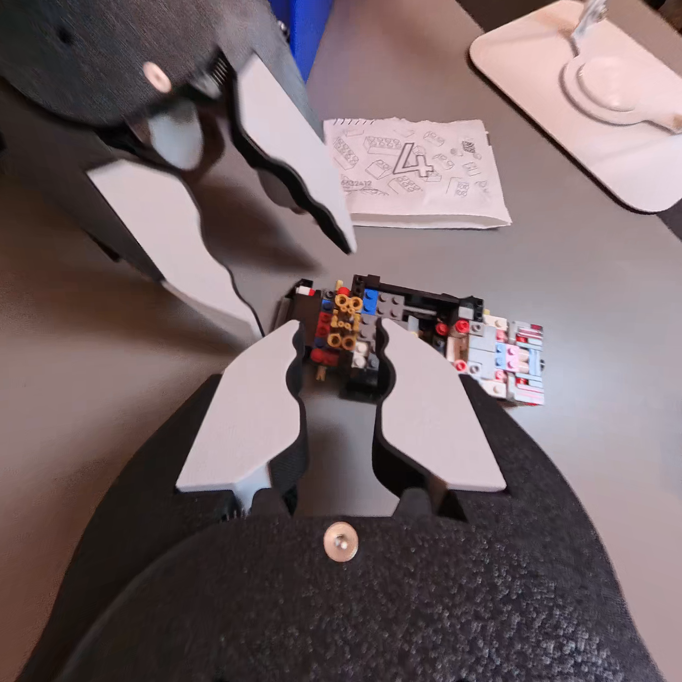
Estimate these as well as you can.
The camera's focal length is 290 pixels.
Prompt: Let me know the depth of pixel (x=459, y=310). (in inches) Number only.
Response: 6.6

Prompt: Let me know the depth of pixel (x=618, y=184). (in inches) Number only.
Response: 9.2

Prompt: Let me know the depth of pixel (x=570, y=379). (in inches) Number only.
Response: 7.4

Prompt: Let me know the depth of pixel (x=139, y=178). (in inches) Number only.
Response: 4.1

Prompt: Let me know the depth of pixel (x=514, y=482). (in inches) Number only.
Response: 2.5

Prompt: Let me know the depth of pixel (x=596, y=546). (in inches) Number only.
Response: 2.1

